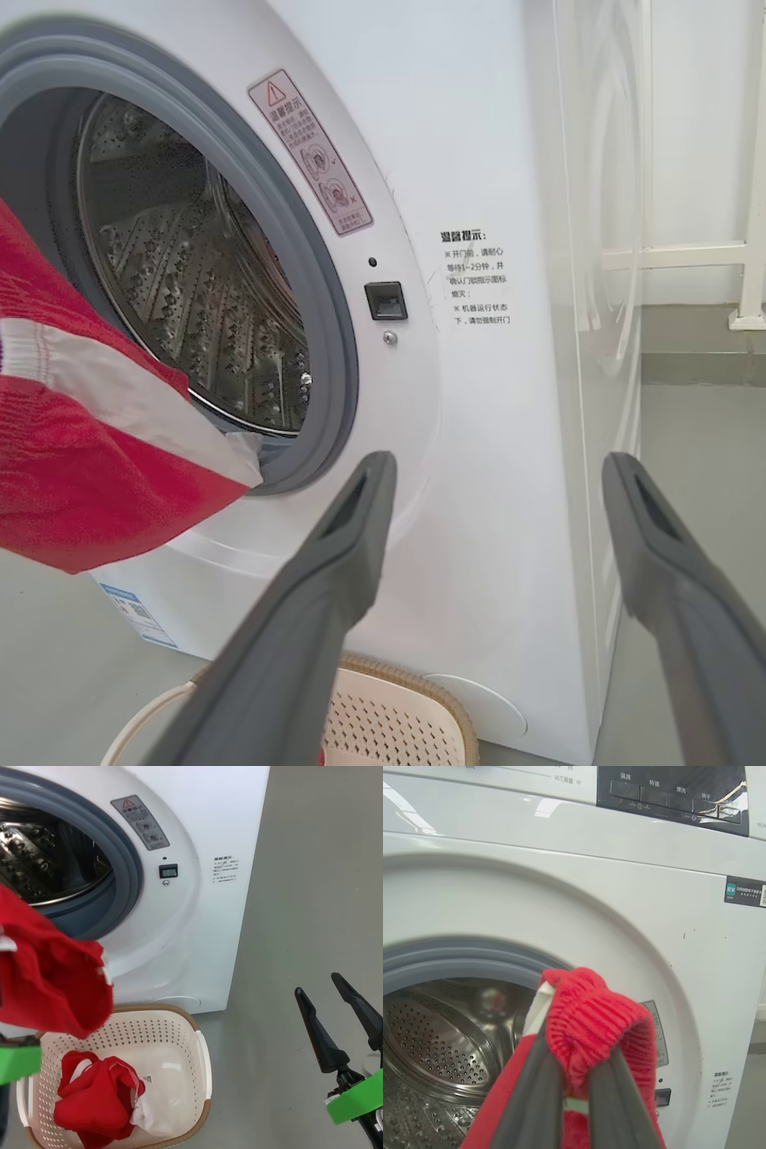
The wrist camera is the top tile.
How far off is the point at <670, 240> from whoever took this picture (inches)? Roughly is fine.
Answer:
44 in
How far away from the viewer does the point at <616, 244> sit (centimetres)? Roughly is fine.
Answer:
43 cm
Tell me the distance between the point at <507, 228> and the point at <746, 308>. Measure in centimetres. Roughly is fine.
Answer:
104 cm
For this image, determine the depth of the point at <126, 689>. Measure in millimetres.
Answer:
729 mm
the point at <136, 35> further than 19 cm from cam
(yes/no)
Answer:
yes
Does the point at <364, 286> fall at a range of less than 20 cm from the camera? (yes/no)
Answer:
no
